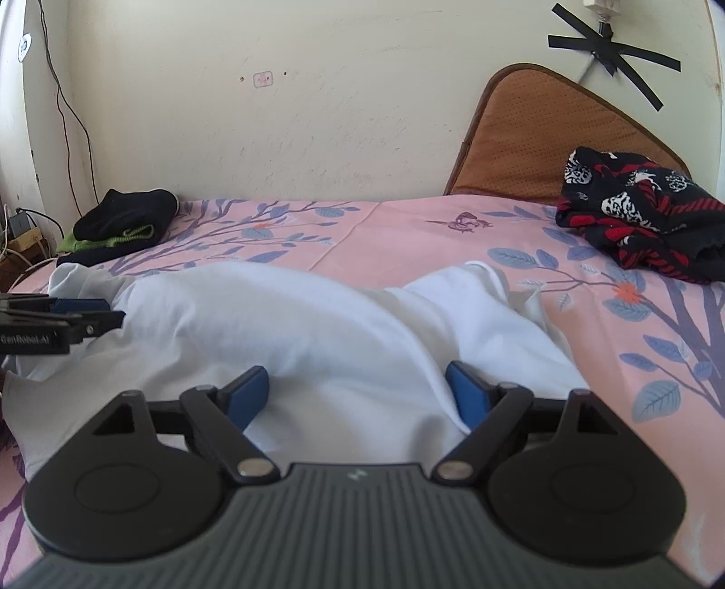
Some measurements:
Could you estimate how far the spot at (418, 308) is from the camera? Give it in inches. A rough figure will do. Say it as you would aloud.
Six inches.
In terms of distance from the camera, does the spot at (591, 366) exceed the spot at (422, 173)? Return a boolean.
False
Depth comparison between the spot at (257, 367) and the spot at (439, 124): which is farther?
The spot at (439, 124).
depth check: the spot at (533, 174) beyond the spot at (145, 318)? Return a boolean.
True
